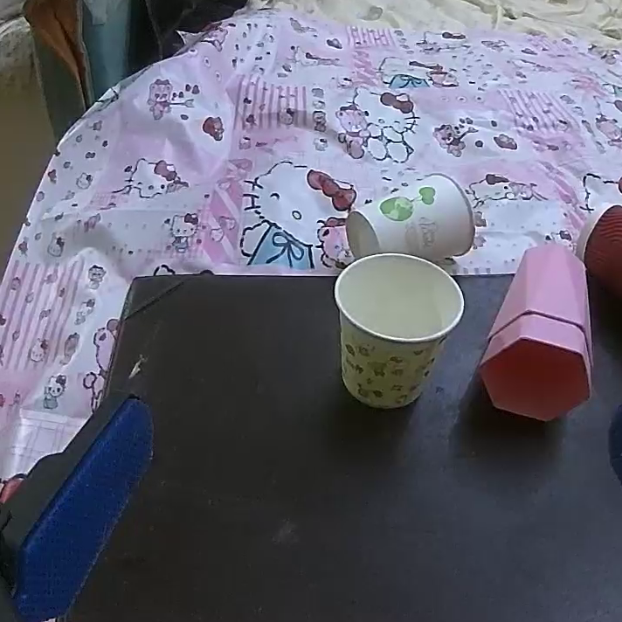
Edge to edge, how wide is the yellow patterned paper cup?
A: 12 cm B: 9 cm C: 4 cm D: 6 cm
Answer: D
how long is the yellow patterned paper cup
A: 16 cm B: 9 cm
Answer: B
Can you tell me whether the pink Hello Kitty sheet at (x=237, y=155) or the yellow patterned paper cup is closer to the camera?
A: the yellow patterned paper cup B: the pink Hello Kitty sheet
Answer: A
